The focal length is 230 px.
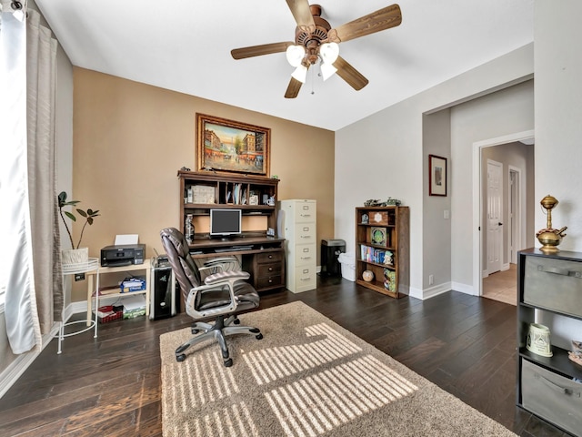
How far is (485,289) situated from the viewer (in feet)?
11.1

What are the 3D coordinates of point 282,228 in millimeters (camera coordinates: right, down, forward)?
(-138, 153, 3607)

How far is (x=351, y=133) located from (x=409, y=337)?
3.46 meters

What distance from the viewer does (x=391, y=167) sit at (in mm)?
3502

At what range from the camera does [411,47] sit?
225 centimetres

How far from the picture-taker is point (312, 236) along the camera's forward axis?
3.51 meters

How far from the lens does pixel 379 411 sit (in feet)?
4.33

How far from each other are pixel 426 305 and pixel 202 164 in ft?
11.8

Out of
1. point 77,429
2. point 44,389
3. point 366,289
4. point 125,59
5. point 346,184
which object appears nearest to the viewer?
point 77,429

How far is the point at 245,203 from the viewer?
3.51 metres

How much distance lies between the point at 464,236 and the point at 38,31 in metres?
4.96

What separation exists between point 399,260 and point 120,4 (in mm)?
3982

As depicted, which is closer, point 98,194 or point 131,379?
point 131,379

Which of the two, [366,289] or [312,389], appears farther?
[366,289]

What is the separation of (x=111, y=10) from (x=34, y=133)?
3.96 feet

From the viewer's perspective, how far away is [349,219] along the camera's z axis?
429cm

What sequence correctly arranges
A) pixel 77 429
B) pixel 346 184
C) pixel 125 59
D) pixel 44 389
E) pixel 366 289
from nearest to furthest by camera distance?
pixel 77 429, pixel 44 389, pixel 125 59, pixel 366 289, pixel 346 184

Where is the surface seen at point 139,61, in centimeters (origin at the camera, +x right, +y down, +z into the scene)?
(-169, -176, 252)

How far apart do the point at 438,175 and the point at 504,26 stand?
169 centimetres

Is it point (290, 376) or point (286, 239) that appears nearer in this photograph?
point (290, 376)

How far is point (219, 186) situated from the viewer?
3422 mm

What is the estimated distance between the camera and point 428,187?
315 centimetres

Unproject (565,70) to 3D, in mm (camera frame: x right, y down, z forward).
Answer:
(1717, -925, 1410)
